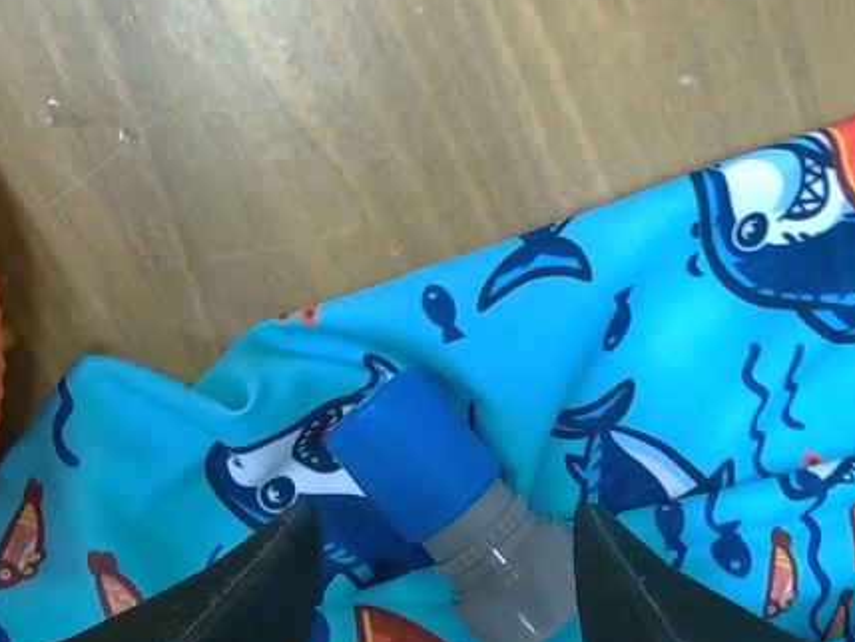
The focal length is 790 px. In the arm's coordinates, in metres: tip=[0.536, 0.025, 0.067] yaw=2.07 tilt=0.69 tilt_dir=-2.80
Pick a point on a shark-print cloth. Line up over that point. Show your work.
Shark-print cloth: pixel (810, 355)
Spot straight below the gripper: (435, 491)
Gap right in the image ≈ 0.092 m
Gap up in the image ≈ 0.026 m
Image right, in the arm's axes = (cos(yaw), sin(yaw)) = (cos(2.07), sin(2.07)) = (-0.479, 0.878)
Image up, in the arm's axes = (-sin(yaw), cos(yaw)) = (-0.878, -0.479)
Move = gap right × image right + gap up × image up = 0.092 × (-0.479, 0.878) + 0.026 × (-0.878, -0.479) = (-0.067, 0.068) m
Goal = tip + move = (0.536, 0.025) + (-0.067, 0.068) = (0.469, 0.093) m
Length of the move = √((-0.067)² + 0.068²) = 0.095 m
Lined up already (within 0.02 m)? 0.095 ≥ 0.02, so no
